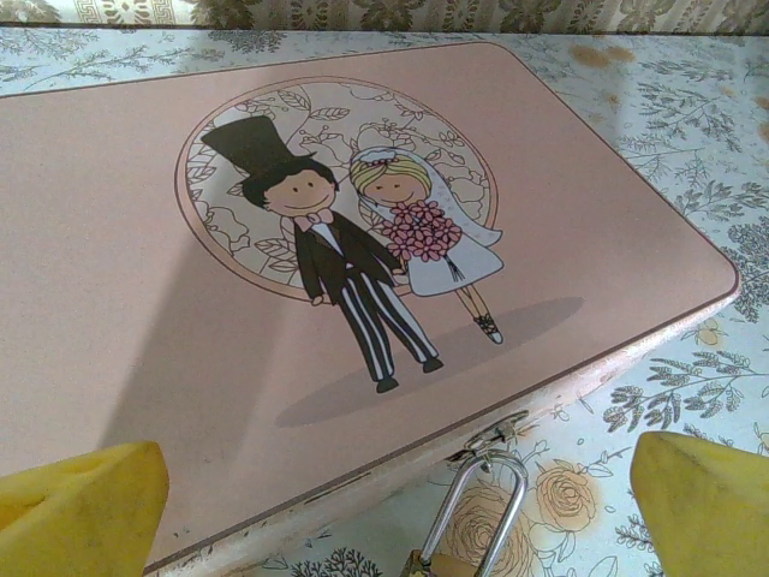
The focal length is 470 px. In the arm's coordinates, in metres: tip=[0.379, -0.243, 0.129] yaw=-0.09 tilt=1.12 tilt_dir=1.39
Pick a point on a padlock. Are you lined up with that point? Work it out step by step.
Padlock: at (428, 558)
Spot straight below the gripper: (376, 498)
Offset right in the picture ~ 0.026 m
Offset up in the picture ~ -0.006 m
Picture right, in the arm's axes = (cos(yaw), sin(yaw)) = (cos(-0.09), sin(-0.09)) = (0.996, -0.090)
Picture up, in the arm's axes = (-sin(yaw), cos(yaw)) = (0.090, 0.996)
Move = offset right * picture right + offset up * picture up = 0.026 * (0.996, -0.090) + (-0.006) * (0.090, 0.996) = (0.025, -0.008) m
Target = tip + move = (0.379, -0.243) + (0.025, -0.008) = (0.404, -0.251) m
Distance to move = sqrt(0.025**2 + (-0.008)**2) = 0.026 m
Lined up (within 0.02 m)? 0.026 >= 0.02, so no
